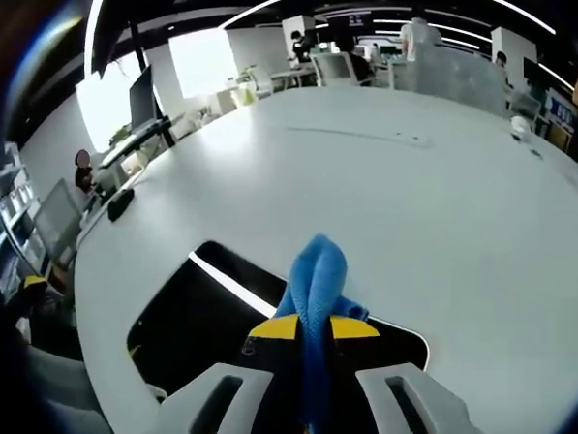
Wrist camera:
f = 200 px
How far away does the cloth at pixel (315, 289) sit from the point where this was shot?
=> About 0.110 meters
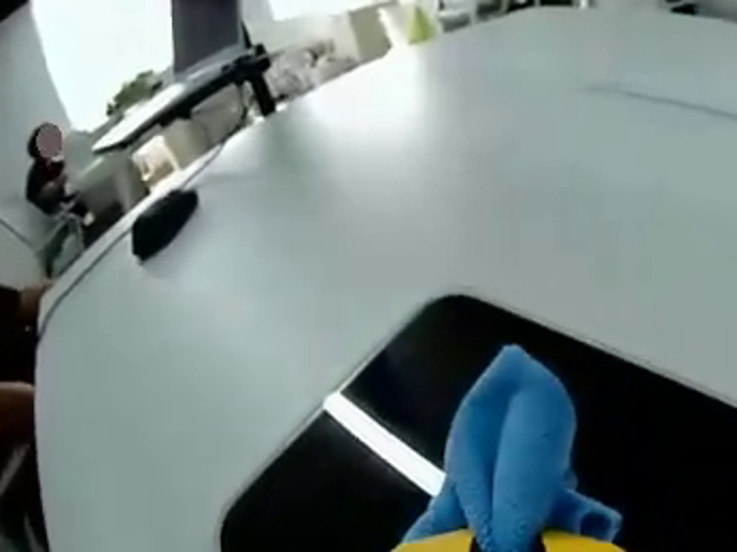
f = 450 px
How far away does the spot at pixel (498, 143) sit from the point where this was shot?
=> About 0.327 meters
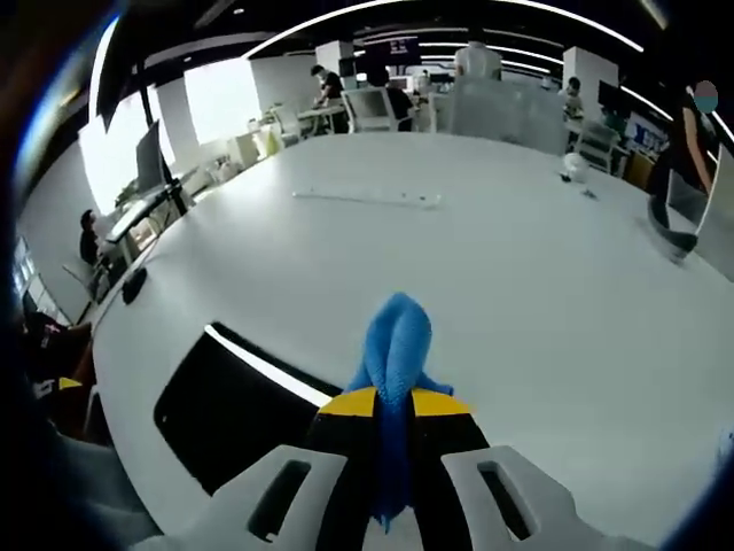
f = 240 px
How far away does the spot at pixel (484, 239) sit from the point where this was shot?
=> About 0.299 meters
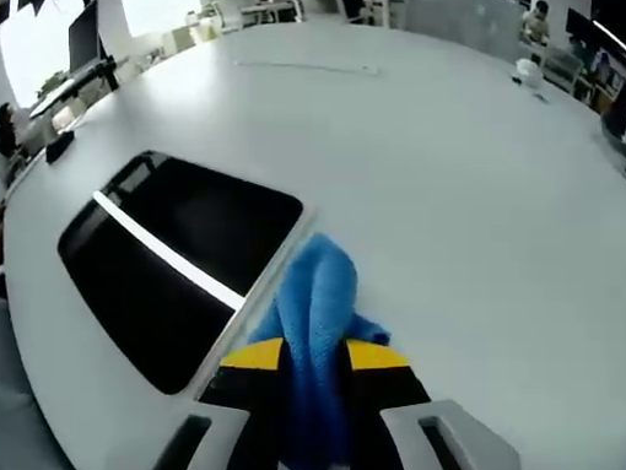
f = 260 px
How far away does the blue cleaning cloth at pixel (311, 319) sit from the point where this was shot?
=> About 0.105 meters
